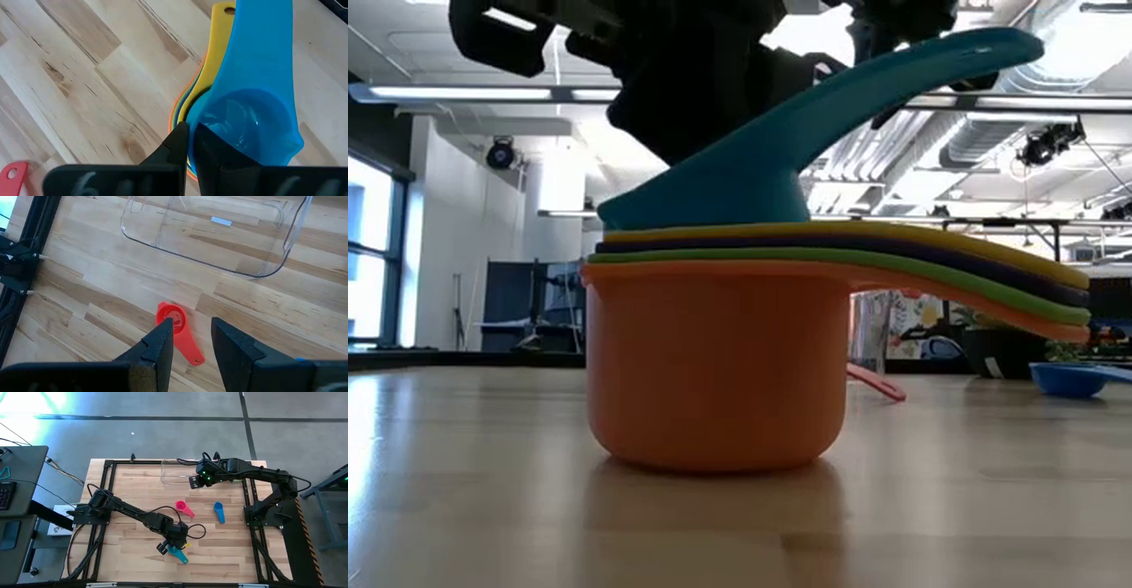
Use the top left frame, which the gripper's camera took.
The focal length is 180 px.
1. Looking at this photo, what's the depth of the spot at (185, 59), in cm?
I'd say 18.9 centimetres.
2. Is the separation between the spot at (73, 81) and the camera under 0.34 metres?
Yep.
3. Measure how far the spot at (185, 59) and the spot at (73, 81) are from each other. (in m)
Around 0.129 metres.
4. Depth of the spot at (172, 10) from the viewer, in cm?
The camera is 19.6 centimetres from the spot at (172, 10).
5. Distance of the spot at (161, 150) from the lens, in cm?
It's 6.8 centimetres away.
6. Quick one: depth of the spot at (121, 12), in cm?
Approximately 20.1 centimetres.
